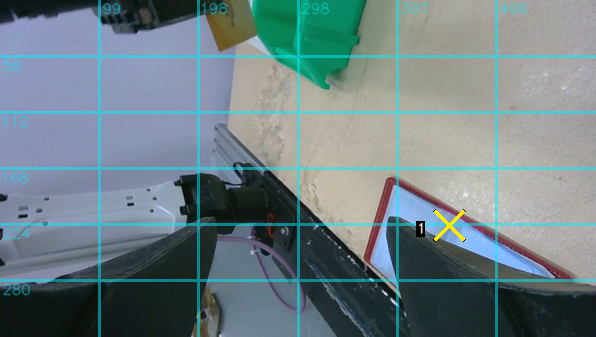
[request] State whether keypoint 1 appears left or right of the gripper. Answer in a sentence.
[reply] For keypoint 1, it's right.
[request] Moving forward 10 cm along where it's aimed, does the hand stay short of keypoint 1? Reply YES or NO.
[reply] NO
